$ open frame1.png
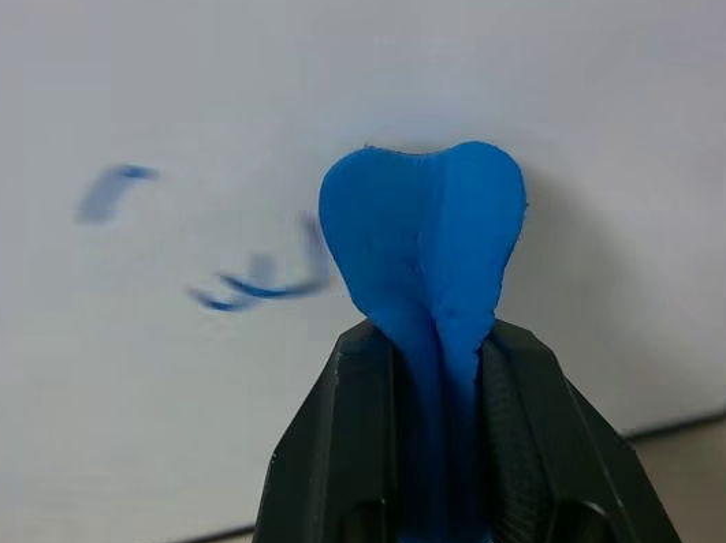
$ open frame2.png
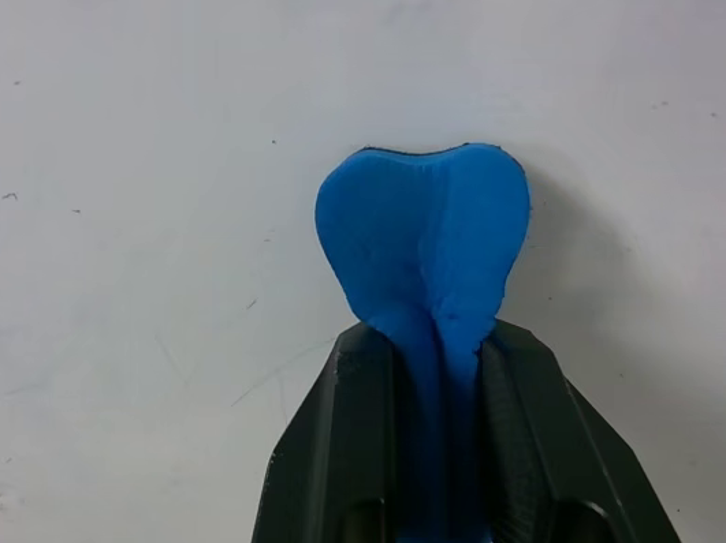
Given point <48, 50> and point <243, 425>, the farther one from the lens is point <243, 425>.
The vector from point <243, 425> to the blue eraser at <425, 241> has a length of 0.08 m.
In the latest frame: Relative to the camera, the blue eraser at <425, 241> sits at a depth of 0.09 m.
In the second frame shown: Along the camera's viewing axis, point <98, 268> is 0.12 m out.
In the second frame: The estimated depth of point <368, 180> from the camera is 0.09 m.
